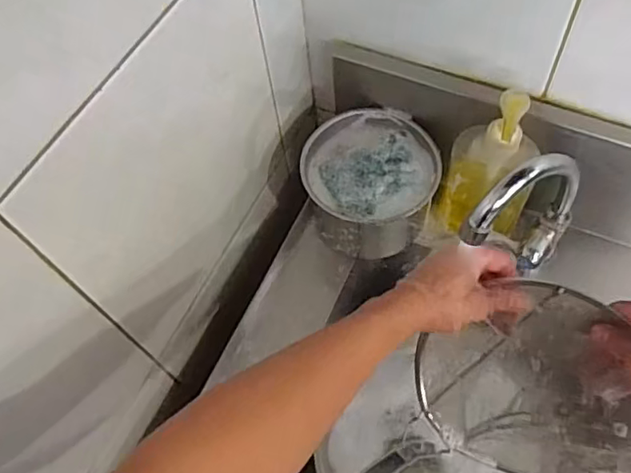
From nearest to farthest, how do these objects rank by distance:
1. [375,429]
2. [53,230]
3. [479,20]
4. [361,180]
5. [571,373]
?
[53,230] → [571,373] → [479,20] → [361,180] → [375,429]

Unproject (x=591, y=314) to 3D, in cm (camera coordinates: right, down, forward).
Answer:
(22.9, 6.5, 45.0)

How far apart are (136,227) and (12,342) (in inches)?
5.25

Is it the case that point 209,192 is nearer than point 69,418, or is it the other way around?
point 69,418

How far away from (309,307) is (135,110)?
35.7cm

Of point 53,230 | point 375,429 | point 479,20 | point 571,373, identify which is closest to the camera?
point 53,230

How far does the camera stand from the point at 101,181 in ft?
1.449

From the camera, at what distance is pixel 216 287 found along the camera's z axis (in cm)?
69.3

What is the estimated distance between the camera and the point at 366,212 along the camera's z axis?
628 mm

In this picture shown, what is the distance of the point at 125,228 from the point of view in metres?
0.489

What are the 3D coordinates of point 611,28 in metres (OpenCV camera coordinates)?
(0.269, -0.189, 0.495)

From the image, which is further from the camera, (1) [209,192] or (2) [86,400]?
(1) [209,192]

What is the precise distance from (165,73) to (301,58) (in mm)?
262

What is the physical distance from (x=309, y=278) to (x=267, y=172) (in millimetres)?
143

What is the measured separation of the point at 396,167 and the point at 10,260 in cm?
39.5

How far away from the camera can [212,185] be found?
60.3cm

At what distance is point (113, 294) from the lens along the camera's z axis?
50.4 cm

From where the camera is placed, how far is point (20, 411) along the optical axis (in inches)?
17.48

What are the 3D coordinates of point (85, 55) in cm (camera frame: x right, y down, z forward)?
(-14.7, -11.7, 38.6)

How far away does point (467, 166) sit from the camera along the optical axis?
0.645m

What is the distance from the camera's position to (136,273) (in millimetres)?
528

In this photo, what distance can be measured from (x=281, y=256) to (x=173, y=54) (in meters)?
0.303

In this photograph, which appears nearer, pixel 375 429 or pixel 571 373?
pixel 571 373
